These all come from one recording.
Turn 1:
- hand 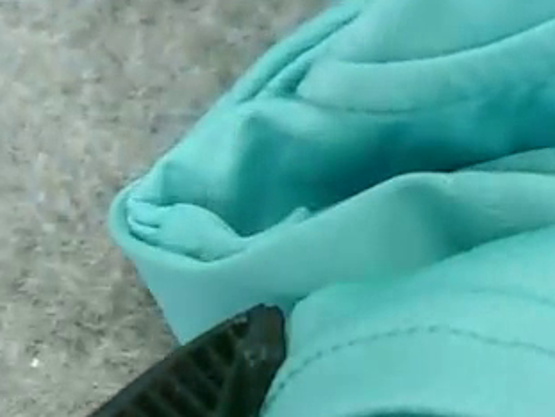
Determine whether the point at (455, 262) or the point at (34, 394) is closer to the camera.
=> the point at (455, 262)
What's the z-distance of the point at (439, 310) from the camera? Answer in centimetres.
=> roughly 10.1cm
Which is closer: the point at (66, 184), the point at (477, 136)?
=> the point at (477, 136)
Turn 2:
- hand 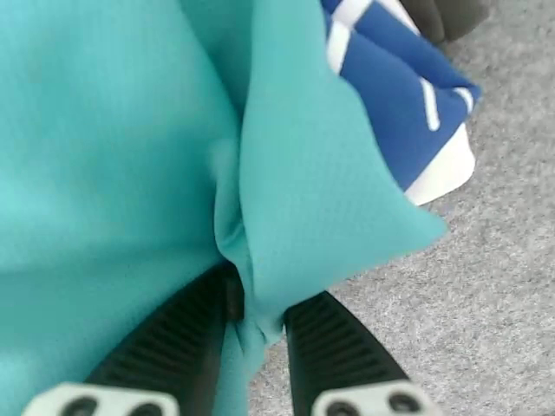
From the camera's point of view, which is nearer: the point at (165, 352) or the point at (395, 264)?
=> the point at (165, 352)
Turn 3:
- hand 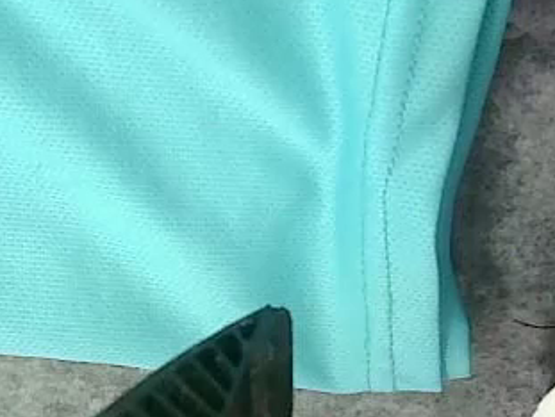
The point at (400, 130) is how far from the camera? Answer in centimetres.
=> roughly 18.1cm
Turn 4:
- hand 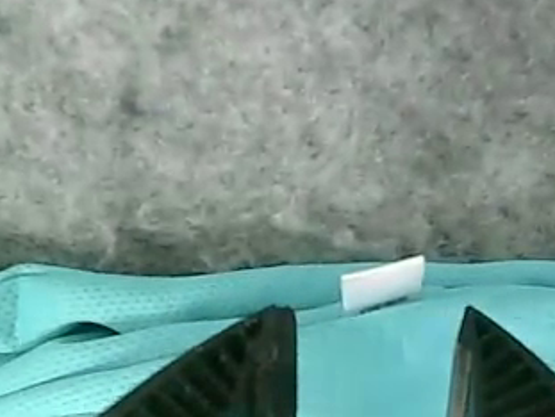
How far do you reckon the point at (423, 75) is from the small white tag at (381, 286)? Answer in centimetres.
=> roughly 4.1cm
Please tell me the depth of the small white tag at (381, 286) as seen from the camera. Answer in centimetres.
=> roughly 15.2cm
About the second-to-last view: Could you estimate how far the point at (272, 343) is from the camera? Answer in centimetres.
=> roughly 12.5cm
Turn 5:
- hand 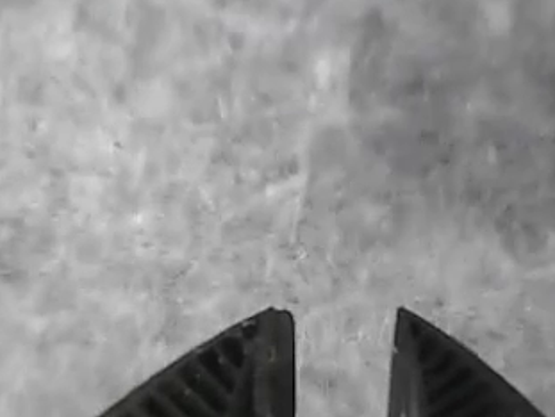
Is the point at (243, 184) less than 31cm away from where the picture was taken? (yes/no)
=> yes
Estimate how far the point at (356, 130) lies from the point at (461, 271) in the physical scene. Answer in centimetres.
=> roughly 3.4cm
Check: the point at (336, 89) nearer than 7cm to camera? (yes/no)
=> no
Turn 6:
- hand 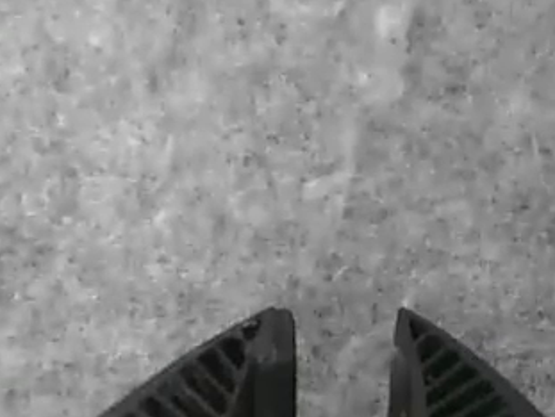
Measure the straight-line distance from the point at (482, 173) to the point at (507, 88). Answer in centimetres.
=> roughly 1.6cm
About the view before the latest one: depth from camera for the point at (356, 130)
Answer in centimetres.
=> roughly 14.0cm
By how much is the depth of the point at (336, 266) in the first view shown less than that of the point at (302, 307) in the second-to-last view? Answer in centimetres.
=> 2.7cm
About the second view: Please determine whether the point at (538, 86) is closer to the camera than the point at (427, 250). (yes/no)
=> yes
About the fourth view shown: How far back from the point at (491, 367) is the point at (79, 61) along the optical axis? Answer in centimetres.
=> roughly 2.6cm
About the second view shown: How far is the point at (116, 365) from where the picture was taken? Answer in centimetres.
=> roughly 8.1cm
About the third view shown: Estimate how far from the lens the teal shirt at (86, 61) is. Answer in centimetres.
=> roughly 18.5cm
